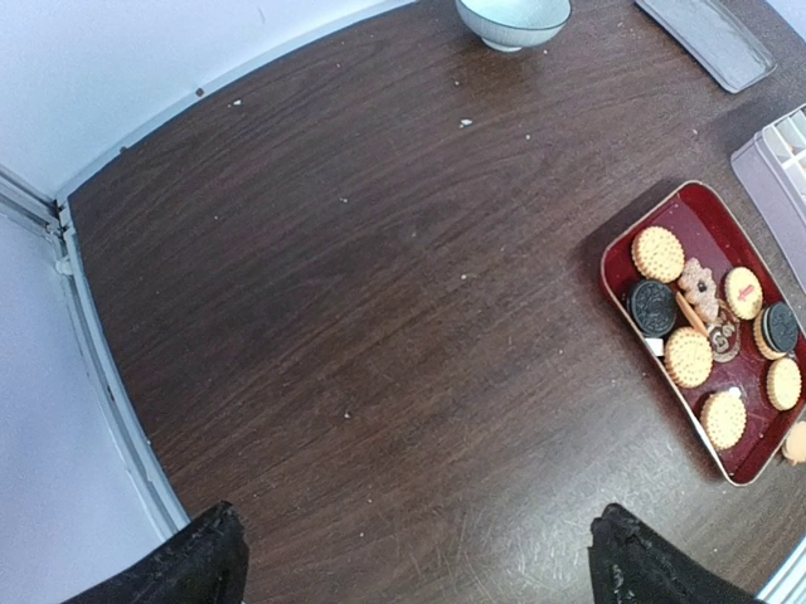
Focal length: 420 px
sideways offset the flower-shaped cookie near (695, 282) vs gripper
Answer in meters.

About 0.232 m right, I think.

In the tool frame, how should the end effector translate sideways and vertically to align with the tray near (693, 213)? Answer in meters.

Shift 0.253 m right and 0.038 m up.

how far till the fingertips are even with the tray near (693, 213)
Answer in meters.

0.274 m ahead.

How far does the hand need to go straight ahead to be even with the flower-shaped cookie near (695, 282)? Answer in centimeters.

22.4 cm in the pointing direction.

